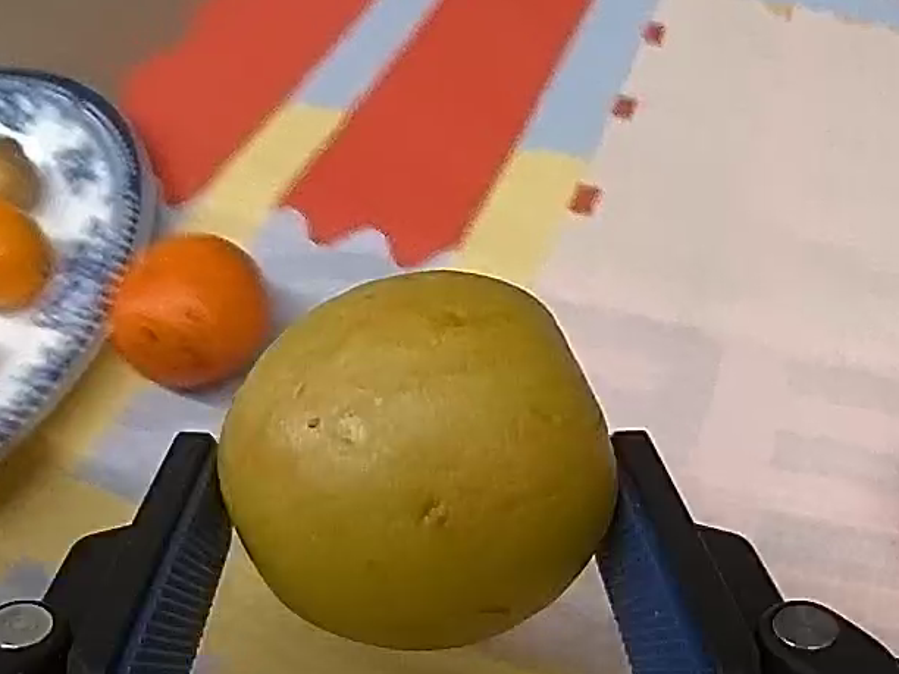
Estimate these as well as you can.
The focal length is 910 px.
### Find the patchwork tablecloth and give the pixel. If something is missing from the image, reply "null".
(839, 198)

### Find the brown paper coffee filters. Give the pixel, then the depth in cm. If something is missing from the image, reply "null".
null

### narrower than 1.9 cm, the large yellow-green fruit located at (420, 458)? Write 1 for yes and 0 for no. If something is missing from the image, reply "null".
0

